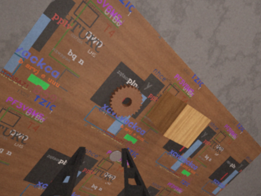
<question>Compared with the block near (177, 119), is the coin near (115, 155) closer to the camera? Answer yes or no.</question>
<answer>No</answer>
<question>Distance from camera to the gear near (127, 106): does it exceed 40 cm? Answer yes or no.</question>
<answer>No</answer>
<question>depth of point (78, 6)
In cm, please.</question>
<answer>14.4 cm</answer>
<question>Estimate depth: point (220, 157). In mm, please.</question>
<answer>328 mm</answer>
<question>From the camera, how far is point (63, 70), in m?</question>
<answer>0.165 m</answer>
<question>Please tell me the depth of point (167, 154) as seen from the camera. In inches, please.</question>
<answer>11.0 in</answer>
